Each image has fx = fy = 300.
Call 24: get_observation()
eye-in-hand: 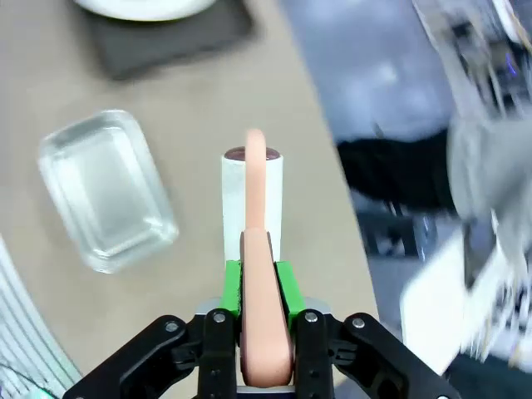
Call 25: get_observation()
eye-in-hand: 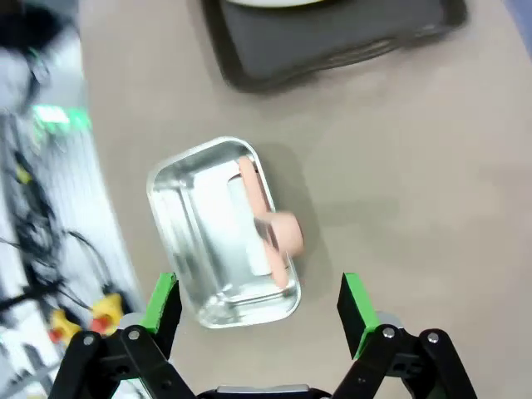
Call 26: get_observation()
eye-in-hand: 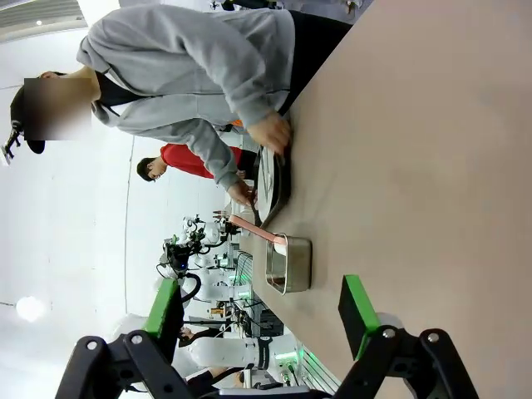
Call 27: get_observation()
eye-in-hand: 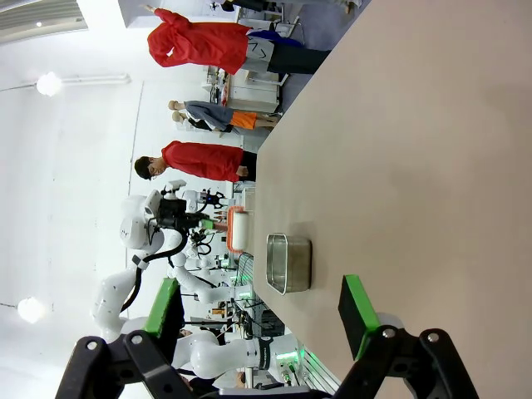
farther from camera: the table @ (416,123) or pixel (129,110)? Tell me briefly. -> Pixel (129,110) is further.
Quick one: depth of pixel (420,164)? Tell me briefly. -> 299 mm.
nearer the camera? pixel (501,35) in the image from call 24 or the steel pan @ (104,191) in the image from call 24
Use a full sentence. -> It looks like the steel pan @ (104,191) in the image from call 24 is nearer.
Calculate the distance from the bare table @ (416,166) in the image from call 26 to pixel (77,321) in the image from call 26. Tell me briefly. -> My estimate is 4976 mm.
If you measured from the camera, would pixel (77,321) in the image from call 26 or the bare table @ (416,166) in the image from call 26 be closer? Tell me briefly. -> It's the bare table @ (416,166) in the image from call 26.
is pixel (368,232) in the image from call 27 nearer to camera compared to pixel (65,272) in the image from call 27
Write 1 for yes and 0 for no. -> 1
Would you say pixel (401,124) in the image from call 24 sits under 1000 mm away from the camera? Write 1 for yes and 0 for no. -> 0
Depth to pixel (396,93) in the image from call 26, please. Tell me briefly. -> Maybe 341 mm.
